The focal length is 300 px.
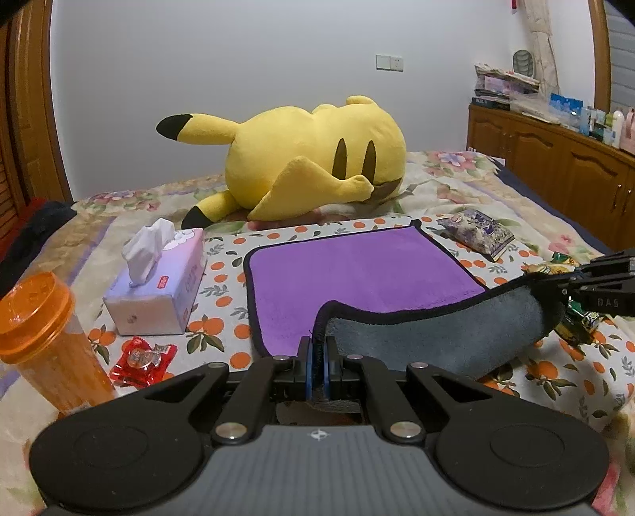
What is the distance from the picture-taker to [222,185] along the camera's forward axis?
772mm

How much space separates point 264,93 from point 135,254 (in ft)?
4.703

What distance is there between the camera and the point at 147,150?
1323 mm

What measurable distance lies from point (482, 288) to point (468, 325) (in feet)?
0.497

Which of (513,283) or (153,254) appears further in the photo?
(153,254)

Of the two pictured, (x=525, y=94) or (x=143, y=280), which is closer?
(x=143, y=280)

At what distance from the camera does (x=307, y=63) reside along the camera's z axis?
127.4 cm

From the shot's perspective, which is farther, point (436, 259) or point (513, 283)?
point (436, 259)

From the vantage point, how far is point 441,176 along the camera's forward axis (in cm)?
83.2

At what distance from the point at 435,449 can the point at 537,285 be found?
0.248 metres

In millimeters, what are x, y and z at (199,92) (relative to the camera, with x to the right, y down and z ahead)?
(-641, -959, 1232)

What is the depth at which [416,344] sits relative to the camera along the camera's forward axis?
0.654 ft

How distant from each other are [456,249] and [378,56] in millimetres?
1475

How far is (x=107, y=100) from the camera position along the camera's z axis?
42.57 inches

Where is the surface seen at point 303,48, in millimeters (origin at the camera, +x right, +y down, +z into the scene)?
(-96, -1199, 1218)

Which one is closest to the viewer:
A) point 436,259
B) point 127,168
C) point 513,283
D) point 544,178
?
point 513,283

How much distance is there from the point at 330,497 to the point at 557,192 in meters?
1.615

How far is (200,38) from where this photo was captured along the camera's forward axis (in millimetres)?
1055

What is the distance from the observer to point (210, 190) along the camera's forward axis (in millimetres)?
751

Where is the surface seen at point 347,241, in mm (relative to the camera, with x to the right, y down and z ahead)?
(39, -52, 453)

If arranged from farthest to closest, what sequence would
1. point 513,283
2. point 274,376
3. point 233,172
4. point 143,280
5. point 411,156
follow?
1. point 411,156
2. point 233,172
3. point 143,280
4. point 513,283
5. point 274,376

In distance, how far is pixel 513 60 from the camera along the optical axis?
132.8 cm

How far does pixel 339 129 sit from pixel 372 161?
93 mm
